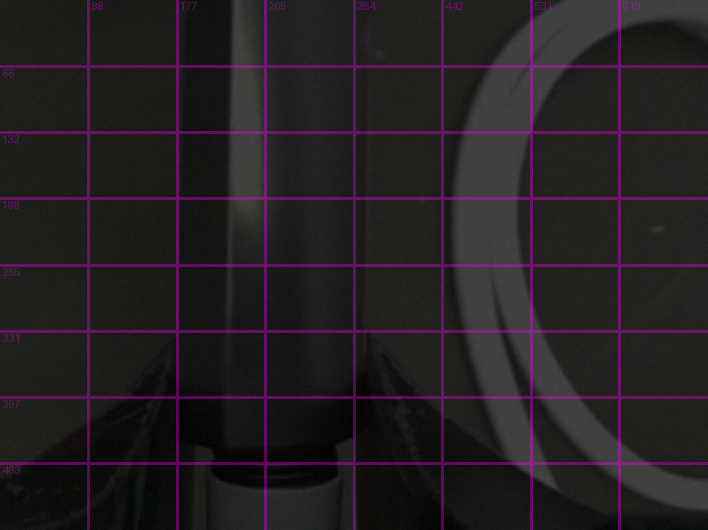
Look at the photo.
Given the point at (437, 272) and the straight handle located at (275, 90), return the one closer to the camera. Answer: The straight handle located at (275, 90)
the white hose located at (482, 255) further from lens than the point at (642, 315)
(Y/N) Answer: N
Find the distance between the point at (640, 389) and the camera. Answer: About 33.5 cm
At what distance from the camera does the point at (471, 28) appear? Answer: About 32.6 cm
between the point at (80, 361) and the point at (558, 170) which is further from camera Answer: The point at (558, 170)
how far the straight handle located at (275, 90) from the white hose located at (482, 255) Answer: About 18.8 cm
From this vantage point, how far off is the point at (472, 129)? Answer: About 30.6 cm
